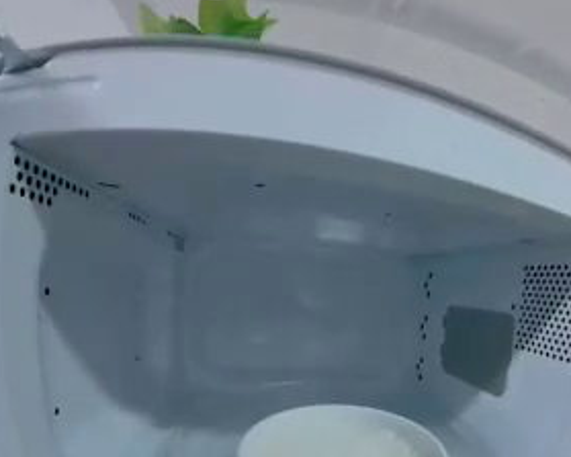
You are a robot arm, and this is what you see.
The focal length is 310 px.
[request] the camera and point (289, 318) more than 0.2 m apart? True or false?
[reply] true
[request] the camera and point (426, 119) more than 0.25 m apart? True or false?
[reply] false
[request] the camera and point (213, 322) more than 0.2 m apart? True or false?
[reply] true
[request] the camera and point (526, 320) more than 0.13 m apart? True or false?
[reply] true
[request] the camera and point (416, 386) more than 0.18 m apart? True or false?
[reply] true
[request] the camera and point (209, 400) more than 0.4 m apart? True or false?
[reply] false
